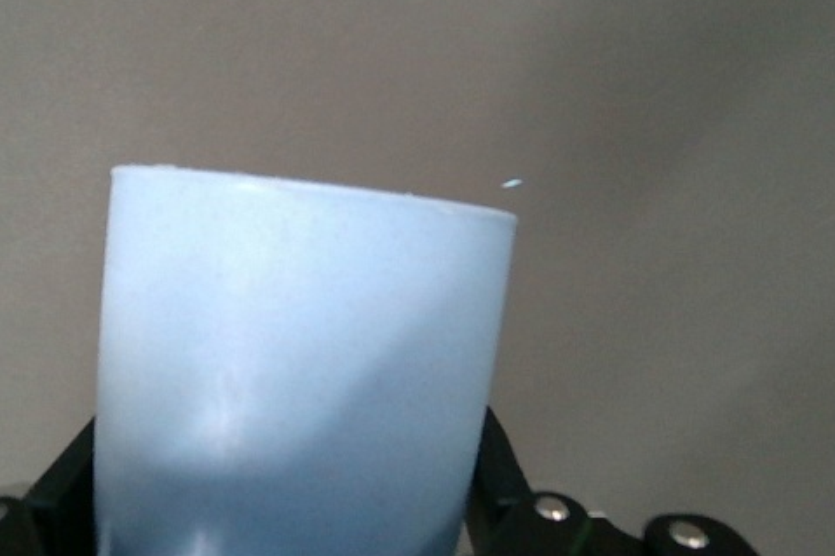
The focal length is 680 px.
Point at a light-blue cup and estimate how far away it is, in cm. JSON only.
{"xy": [298, 332], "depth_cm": 10.1}
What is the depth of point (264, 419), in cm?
10.2
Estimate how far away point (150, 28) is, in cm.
38.7
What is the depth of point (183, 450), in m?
0.106
